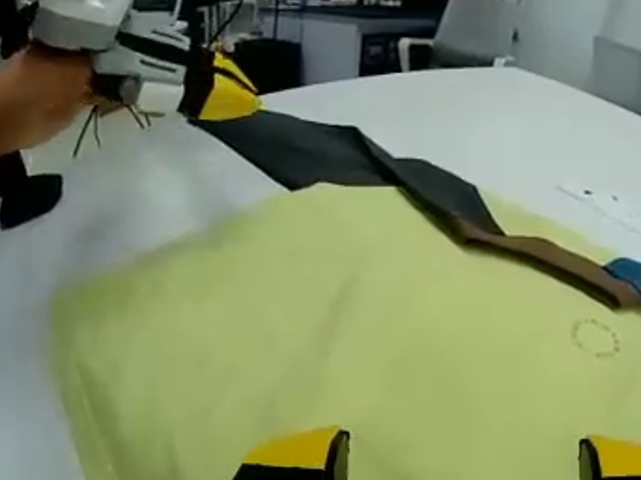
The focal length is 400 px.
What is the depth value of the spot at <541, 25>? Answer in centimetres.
187.3

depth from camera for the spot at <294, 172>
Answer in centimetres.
37.8

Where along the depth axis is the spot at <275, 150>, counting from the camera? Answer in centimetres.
42.3

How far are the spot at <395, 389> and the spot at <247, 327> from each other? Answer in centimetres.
9.2

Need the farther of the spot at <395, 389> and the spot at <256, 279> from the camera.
spot at <256, 279>

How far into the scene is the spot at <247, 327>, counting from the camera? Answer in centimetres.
22.6

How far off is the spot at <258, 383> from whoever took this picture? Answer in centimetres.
19.5

